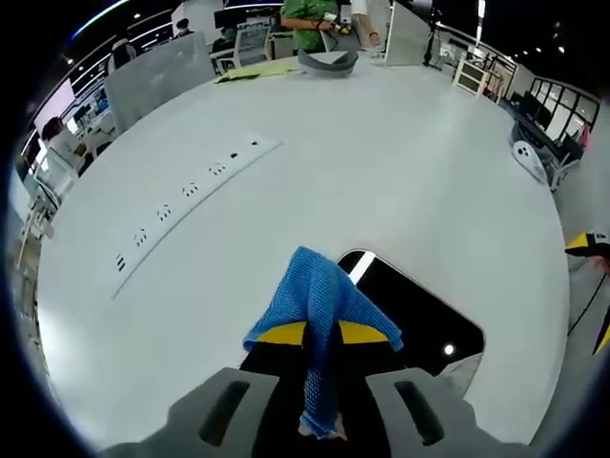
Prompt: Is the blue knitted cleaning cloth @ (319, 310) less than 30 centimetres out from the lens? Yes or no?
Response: yes

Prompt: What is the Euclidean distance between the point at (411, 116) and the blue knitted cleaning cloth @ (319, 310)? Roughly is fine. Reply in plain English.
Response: Around 40 centimetres.

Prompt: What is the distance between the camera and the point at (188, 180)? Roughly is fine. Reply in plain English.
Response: Estimated at 22 centimetres.

